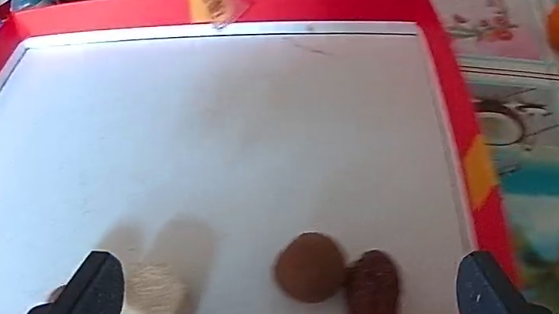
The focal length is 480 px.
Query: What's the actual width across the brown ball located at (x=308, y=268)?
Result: 0.022 m
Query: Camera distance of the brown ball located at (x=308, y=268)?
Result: 0.143 m
